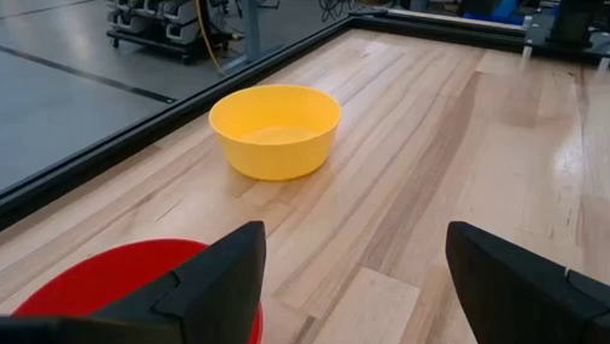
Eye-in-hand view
camera proximity the surface at 274,289 vs the surface at 201,4 = The surface at 274,289.
straight-line distance the surface at 274,289 to the surface at 424,317 = 0.10 m.
the surface at 137,13 range from camera = 3.27 m.
distance the surface at 201,4 to the surface at 277,168 = 3.22 m.
nearest to cam (the surface at 424,317|the surface at 277,168) = The surface at 424,317.
less depth (the surface at 370,0 vs the surface at 170,86) = The surface at 170,86.
